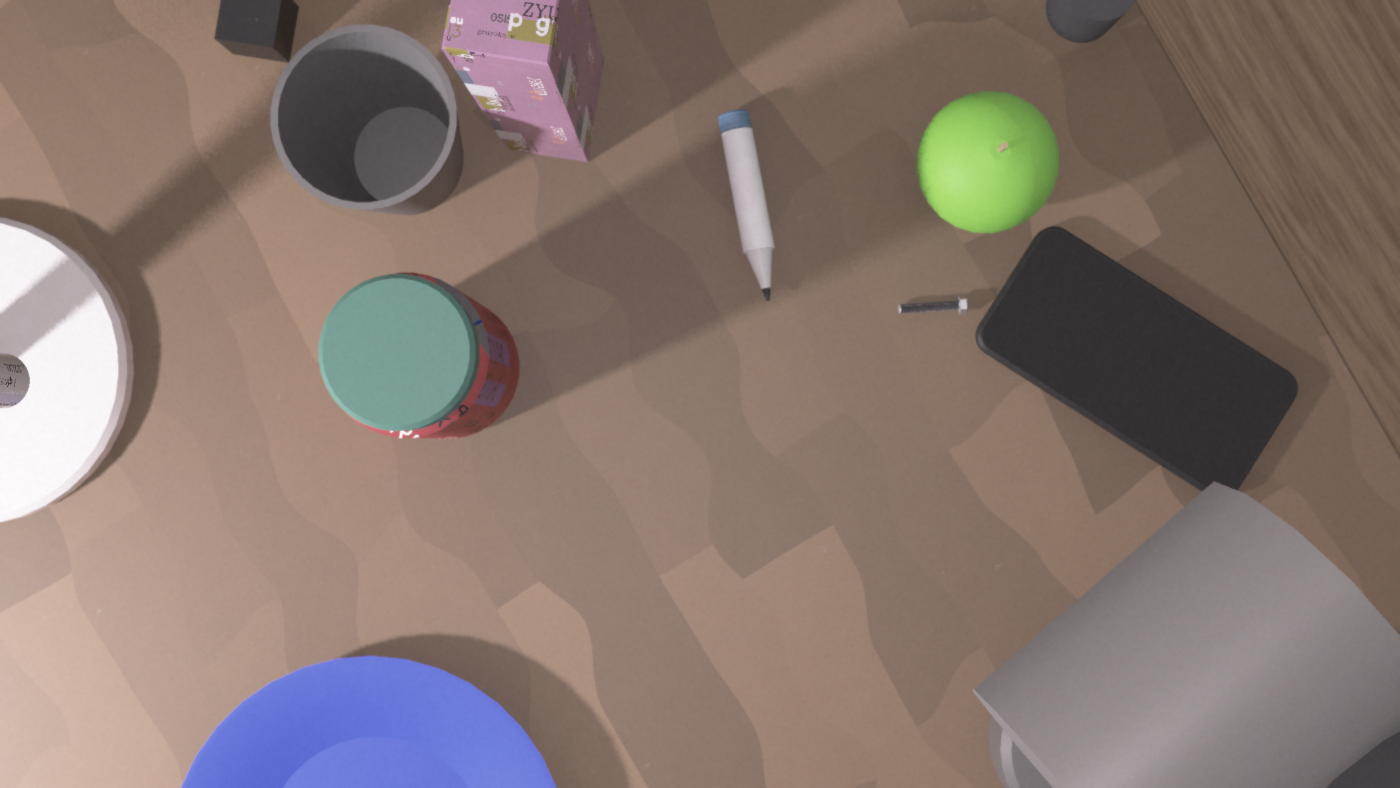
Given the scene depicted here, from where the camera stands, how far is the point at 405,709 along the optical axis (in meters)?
0.688

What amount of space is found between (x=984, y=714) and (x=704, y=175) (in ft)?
0.931

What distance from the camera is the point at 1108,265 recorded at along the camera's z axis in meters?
0.697

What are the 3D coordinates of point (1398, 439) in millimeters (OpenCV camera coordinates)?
(632, 41, 1358)

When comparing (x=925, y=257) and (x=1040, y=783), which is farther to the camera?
(x=925, y=257)

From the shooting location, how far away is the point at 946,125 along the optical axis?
2.162 ft

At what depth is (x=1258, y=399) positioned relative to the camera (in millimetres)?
695

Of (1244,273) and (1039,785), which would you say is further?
(1244,273)

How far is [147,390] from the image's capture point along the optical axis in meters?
0.704

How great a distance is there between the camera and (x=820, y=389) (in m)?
0.703

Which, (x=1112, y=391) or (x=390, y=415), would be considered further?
(x=1112, y=391)

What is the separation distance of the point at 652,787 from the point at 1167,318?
0.323 m

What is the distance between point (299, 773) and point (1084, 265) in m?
0.433

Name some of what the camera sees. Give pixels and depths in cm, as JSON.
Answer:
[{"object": "marker", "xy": [748, 194], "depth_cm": 69.2}, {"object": "bolt", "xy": [936, 306], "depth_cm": 69.8}]

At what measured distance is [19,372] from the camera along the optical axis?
0.380 metres

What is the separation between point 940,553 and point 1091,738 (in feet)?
1.343

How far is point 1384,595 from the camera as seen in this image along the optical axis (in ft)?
2.296

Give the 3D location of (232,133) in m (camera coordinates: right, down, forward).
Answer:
(-0.221, -0.123, 0.708)
